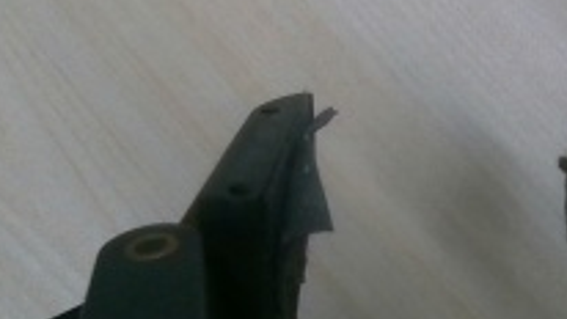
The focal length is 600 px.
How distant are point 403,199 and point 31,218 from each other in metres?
0.087

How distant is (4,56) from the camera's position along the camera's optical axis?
6.13 inches

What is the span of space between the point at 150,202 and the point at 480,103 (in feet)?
0.265

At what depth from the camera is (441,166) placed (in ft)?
0.448

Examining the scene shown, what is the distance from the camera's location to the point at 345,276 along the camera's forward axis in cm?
14.2

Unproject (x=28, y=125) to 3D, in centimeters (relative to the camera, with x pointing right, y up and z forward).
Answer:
(-5.9, 0.9, 15.5)

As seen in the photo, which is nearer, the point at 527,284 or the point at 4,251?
the point at 527,284

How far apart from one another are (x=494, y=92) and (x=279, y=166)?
7.4 cm

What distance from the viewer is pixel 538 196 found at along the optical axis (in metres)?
0.133

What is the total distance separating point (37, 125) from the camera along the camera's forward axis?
6.07 inches

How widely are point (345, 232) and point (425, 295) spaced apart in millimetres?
23

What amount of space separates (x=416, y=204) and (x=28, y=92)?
0.096m

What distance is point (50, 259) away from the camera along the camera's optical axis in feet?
0.504

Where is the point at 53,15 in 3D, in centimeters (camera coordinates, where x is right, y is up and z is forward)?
(-5.5, 3.5, 15.3)

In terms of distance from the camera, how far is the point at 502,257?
0.135 metres

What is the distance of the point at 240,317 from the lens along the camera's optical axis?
0.250 ft

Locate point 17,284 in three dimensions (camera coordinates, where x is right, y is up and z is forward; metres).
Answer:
(-0.060, -0.028, 0.155)

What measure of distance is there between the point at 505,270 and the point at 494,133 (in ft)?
0.105

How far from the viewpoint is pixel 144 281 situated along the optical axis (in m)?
0.068
